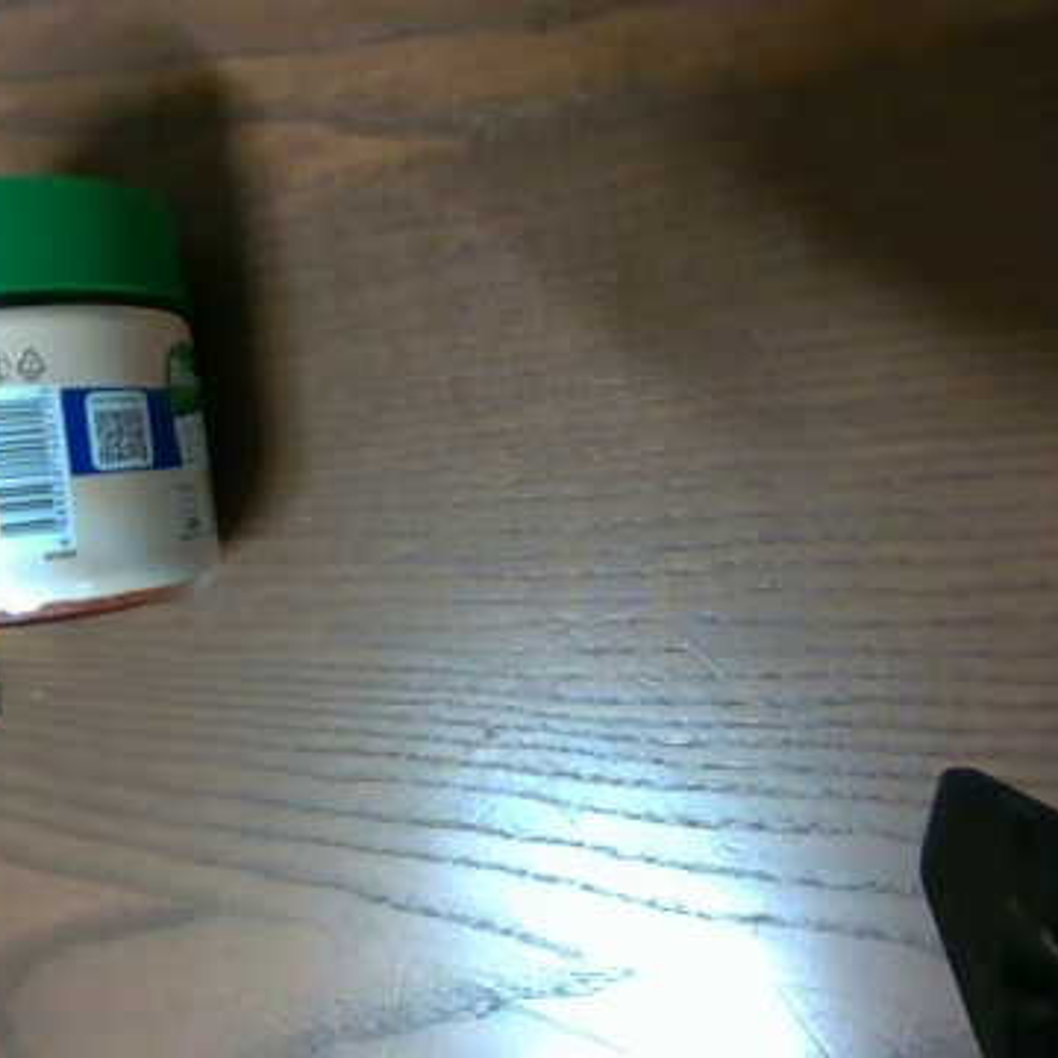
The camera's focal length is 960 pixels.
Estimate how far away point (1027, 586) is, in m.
0.17
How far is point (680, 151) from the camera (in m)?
0.19
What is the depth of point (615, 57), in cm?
18.9
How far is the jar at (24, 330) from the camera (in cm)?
18.2
